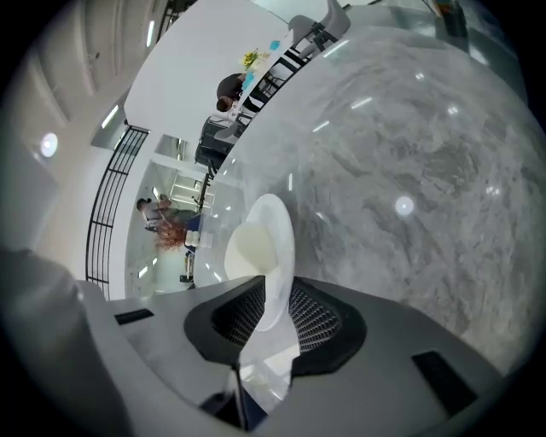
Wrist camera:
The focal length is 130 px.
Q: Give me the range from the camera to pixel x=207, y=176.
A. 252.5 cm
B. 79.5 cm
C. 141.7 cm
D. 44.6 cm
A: A
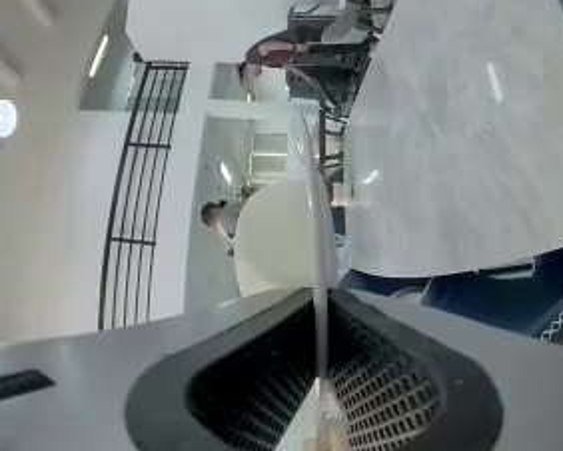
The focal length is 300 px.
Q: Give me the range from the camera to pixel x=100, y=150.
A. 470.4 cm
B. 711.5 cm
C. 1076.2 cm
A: A
